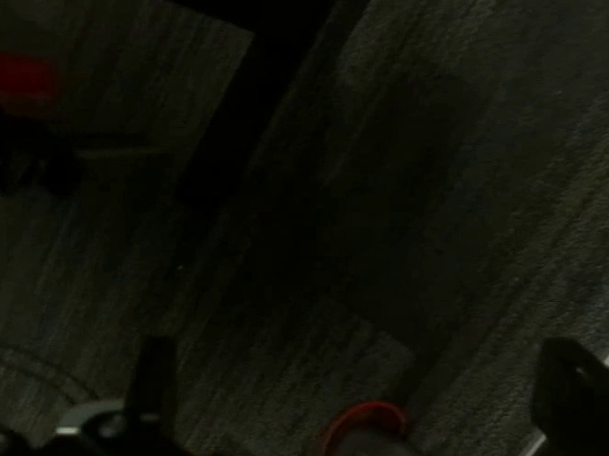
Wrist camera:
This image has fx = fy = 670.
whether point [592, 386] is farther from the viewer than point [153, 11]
no
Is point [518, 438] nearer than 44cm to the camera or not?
no
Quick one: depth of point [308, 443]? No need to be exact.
105cm
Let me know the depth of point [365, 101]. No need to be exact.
95cm
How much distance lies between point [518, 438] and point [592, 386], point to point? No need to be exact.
89cm
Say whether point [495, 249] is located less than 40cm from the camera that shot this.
no
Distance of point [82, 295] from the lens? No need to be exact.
113cm
